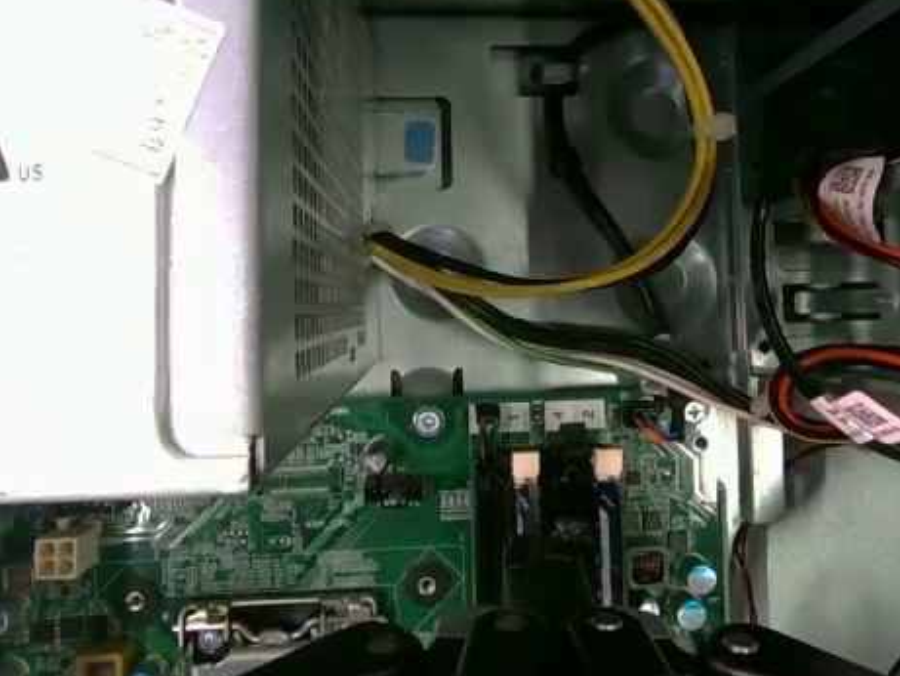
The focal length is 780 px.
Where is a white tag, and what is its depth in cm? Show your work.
Pixel: (852, 186)
Edges: (818, 195), (874, 199)
Size in the image = √((874 - 818)² + (199 - 195)²) = 56 px
Physical size ≈ 1.2 cm
Distance = focal length · physical size / size in the image = 780 · 1.2 / 56 = 16.7 cm
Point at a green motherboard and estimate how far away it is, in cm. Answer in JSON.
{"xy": [200, 589], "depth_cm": 19.9}
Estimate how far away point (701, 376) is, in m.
0.20
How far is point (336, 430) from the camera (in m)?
0.20
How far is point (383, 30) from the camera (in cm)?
22.2
